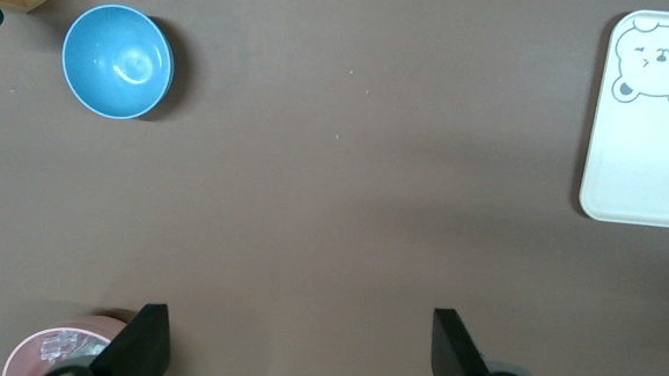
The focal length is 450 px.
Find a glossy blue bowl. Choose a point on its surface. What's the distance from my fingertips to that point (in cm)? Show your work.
Where the fingertips would meet: at (301, 333), depth ≈ 16.4 cm
Glossy blue bowl: at (116, 54), depth ≈ 57.0 cm
Ahead = object depth - fingertip depth = 57.0 - 16.4 = 40.6 cm
Right of the fingertips ≈ -26.3 cm
Down from the fingertips ≈ -20.1 cm
Total distance = sqrt(ahead^2 + right^2 + down^2) = sqrt(40.6^2 + (-26.3)^2 + (-20.1)^2) = 52.4 cm
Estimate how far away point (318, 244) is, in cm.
62.2
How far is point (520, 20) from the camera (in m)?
0.558
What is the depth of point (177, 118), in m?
0.601
